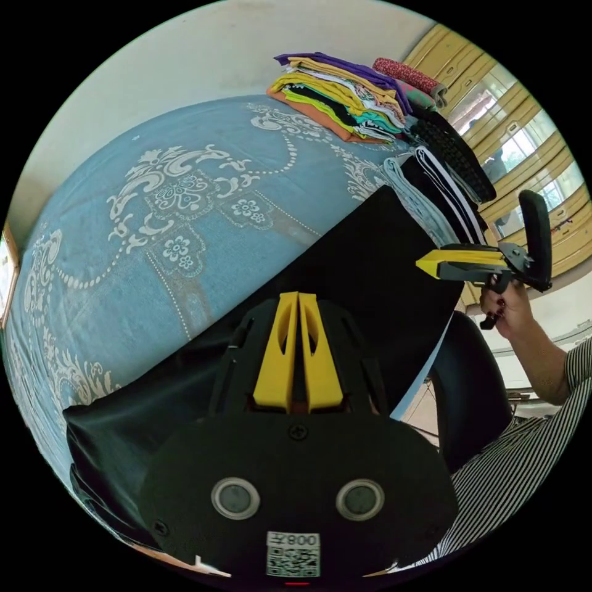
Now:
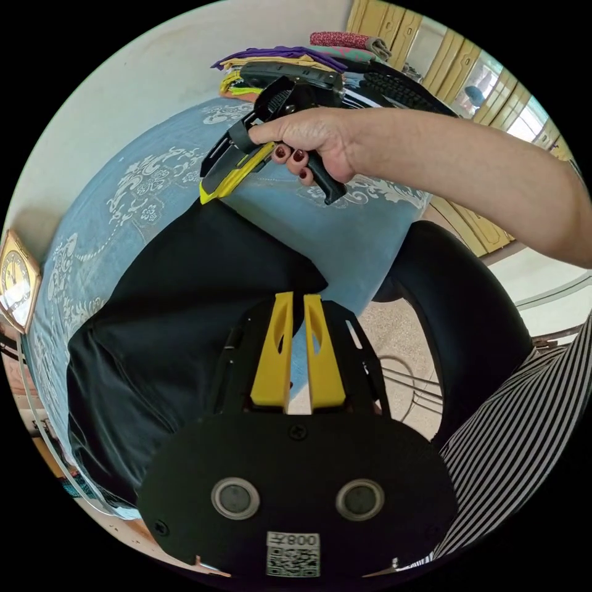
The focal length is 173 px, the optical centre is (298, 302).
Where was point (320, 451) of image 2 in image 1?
on the gripper
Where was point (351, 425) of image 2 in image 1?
on the gripper
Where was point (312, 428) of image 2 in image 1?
on the gripper
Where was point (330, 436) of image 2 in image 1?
on the gripper
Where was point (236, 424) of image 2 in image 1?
on the gripper
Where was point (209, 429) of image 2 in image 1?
on the gripper
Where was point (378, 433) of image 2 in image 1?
on the gripper
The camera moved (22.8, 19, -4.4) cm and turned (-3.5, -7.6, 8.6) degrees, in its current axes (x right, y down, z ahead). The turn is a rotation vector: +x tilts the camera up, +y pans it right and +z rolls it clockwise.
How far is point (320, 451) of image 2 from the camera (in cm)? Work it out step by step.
Match in image 1: it moves with the camera, so can't triangulate
Estimated depth ≈ 4.2 cm
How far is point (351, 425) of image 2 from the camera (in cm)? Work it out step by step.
Match in image 1: it moves with the camera, so can't triangulate
Estimated depth ≈ 4.9 cm
